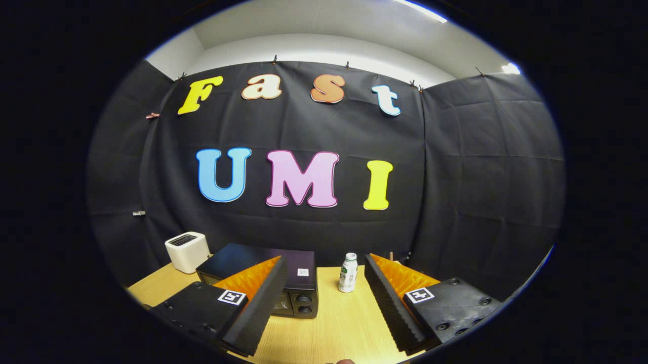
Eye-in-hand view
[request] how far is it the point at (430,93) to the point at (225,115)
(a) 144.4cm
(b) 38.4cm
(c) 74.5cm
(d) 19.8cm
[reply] (a)
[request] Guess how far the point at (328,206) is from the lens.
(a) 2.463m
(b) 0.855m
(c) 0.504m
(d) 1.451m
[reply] (b)
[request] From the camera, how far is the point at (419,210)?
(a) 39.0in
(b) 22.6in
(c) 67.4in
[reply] (a)
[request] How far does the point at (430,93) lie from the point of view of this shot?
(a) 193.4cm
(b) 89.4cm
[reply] (b)
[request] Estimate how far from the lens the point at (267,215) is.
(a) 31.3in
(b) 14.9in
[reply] (a)
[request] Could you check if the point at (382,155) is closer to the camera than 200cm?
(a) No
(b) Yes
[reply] (b)
